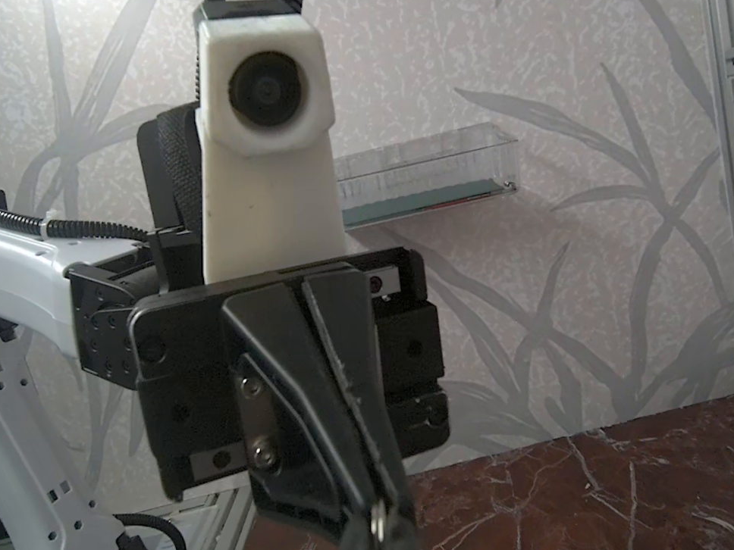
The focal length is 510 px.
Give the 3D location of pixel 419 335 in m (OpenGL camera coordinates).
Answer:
(0.019, -0.020, -0.186)

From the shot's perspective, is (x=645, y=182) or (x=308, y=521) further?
(x=645, y=182)

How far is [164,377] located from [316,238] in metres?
0.07

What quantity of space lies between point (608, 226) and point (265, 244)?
63.0 centimetres

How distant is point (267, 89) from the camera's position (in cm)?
14.4

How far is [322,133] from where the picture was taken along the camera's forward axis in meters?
0.16

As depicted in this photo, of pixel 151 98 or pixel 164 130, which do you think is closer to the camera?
pixel 164 130

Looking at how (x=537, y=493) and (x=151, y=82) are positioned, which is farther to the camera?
(x=151, y=82)

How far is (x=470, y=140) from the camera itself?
2.161 ft

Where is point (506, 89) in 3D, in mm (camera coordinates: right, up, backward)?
(182, 227, -658)

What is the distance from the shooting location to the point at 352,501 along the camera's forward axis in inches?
4.02

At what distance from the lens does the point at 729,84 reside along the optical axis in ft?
2.05

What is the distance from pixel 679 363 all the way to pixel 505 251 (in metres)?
0.29

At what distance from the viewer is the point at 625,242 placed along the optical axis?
0.69 m

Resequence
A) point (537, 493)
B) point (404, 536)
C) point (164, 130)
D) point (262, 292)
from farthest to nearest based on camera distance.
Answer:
point (537, 493), point (164, 130), point (262, 292), point (404, 536)

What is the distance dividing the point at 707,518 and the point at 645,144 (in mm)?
417

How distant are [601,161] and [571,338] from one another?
232 mm

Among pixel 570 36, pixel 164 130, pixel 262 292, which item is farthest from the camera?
pixel 570 36

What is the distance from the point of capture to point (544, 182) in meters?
0.68

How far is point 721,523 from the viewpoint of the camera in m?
0.49

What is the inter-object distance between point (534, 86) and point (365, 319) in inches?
23.91

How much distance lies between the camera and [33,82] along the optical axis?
66.8 centimetres

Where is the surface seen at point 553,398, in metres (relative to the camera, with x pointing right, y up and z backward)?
(0.268, -0.166, -0.742)
